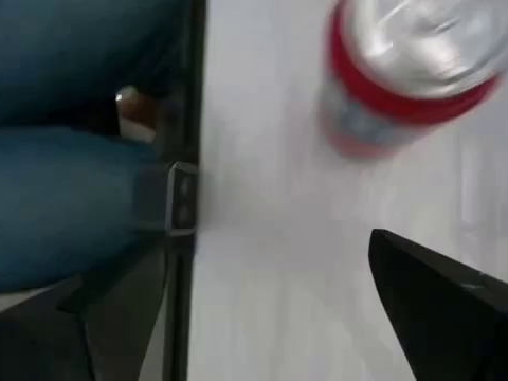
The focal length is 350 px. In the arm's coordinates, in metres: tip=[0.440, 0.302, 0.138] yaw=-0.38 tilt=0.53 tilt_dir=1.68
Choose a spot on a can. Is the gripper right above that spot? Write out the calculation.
Can: pixel (410, 73)
Going straight down, the gripper lands at: (305, 236)
Gap right in the image ≈ 0.044 m
Gap up in the image ≈ 0.057 m
Image right, in the arm's axes = (cos(yaw), sin(yaw)) = (cos(-0.38), sin(-0.38)) = (0.929, -0.371)
Image up, in the arm's axes = (-sin(yaw), cos(yaw)) = (0.371, 0.929)
Move = gap right * image right + gap up * image up = 0.044 * (0.929, -0.371) + 0.057 * (0.371, 0.929) = (0.062, 0.037) m
New position = tip + move = (0.440, 0.302) + (0.062, 0.037) = (0.502, 0.339) m
Length of the move = sqrt(0.062^2 + 0.037^2) = 0.072 m
Lined up (within 0.02 m)? 0.072 >= 0.02, so no
